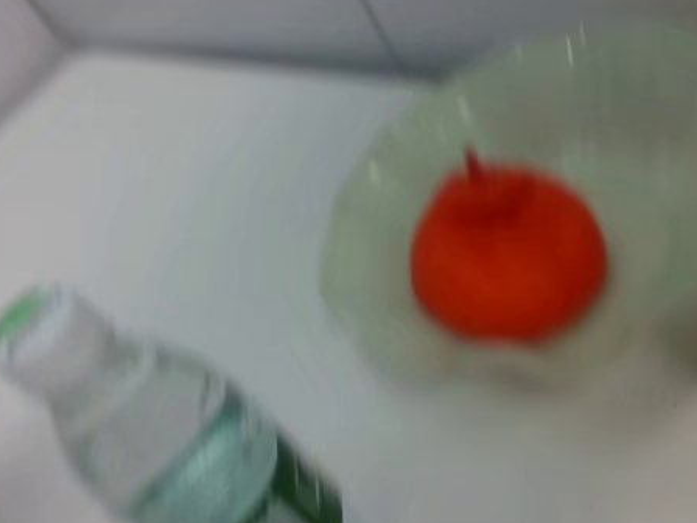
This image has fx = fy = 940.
Is it more than 200 centimeters from the camera to the spot at column 8, row 2? Answer: No.
Compute the depth of the spot at column 322, row 266 in camera coordinates. Give it in centimeters. Number only. Answer: 43.5
From the camera's point of view, is the spot at column 413, row 425 or the spot at column 318, row 136 farther away? Answer: spot at column 318, row 136
From where the camera stands, is the spot at column 0, row 192 or the spot at column 50, row 346 closer? Answer: spot at column 50, row 346
Estimate the real-world distance between the spot at column 563, row 520 and the spot at column 322, row 266. Give it in centimeters. Number only. Answer: 15.6
What's the camera's distance to the spot at column 563, row 520 (centimeters)? Number only. Answer: 35.4
I want to know how far the spot at column 8, row 2 is from the spot at column 50, row 346. Give it in centimeters. Number only. Answer: 66.1
